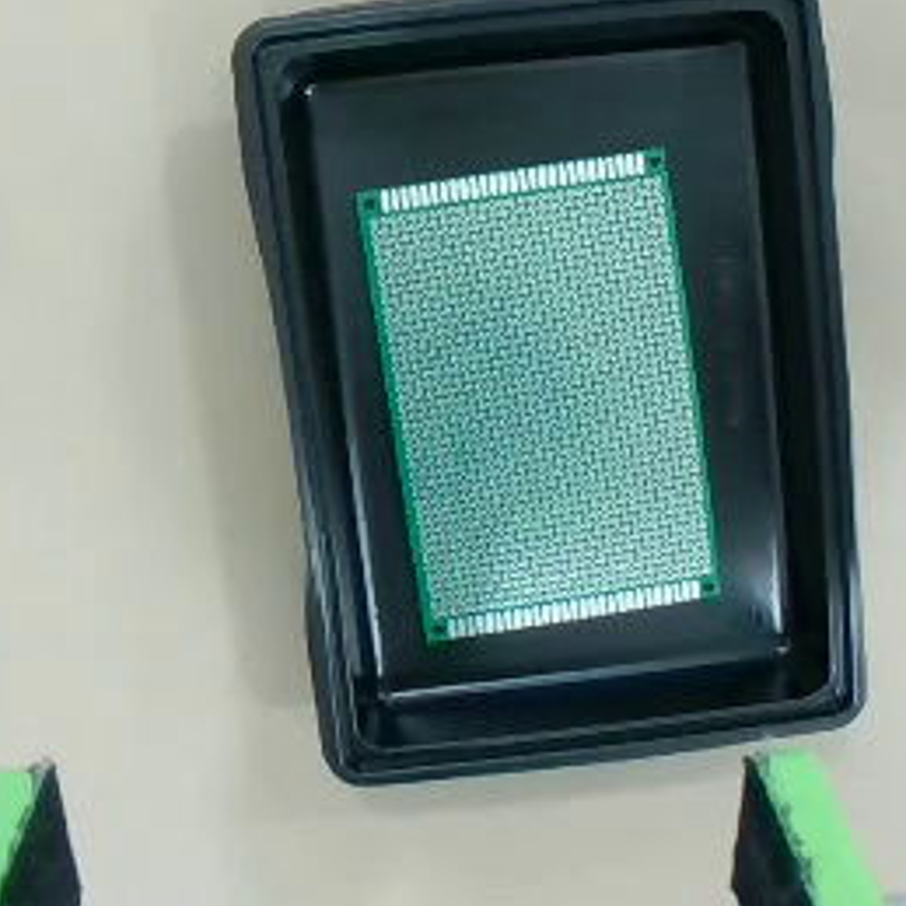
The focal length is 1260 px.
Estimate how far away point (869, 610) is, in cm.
33.3
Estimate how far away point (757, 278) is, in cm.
31.6
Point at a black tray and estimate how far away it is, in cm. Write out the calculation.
Location: (687, 64)
Endpoints: (290, 404), (842, 338)
Span in the image = √((842 − 290)² + (404 − 338)²) = 556 px
Actual span ≈ 13.4 cm
Depth = focal length × actual span ÷ span in the image = 1260 × 13.4 ÷ 556 = 30.4 cm
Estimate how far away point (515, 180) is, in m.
0.315
